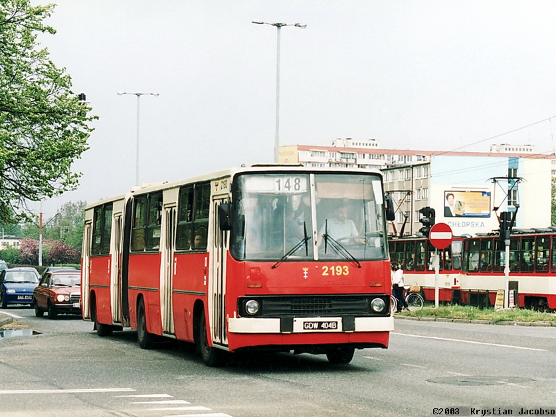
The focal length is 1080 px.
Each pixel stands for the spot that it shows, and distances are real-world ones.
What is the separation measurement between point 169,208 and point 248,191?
374 centimetres

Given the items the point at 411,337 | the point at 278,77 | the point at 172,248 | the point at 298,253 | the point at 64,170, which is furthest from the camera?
the point at 278,77

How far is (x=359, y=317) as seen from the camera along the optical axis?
48.0ft

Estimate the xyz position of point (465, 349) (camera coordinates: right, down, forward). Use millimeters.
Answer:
(3355, 2519, 19259)

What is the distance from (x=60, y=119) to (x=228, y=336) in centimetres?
2040

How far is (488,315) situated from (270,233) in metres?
17.8

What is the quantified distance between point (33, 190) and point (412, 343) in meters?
15.2

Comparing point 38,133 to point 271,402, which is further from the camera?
point 38,133

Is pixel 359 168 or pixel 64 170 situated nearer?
pixel 359 168

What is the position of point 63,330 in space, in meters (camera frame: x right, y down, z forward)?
(-5.30, 3.01, 26.60)

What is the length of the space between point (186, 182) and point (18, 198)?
53.3 ft

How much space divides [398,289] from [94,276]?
15320mm

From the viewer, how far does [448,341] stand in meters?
21.5

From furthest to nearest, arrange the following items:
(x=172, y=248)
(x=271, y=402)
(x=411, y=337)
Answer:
1. (x=411, y=337)
2. (x=172, y=248)
3. (x=271, y=402)

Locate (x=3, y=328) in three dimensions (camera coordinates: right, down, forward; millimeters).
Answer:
(-7147, 3124, 28028)

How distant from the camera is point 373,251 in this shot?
14.9 meters

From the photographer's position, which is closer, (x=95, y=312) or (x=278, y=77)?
(x=95, y=312)

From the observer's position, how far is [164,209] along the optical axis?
18518 mm

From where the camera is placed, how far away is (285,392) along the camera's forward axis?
40.2 ft

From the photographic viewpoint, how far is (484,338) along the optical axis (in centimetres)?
2255

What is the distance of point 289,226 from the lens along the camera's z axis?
1465 cm

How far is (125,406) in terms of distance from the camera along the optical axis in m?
11.0

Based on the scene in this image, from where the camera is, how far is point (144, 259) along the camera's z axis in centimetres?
1959
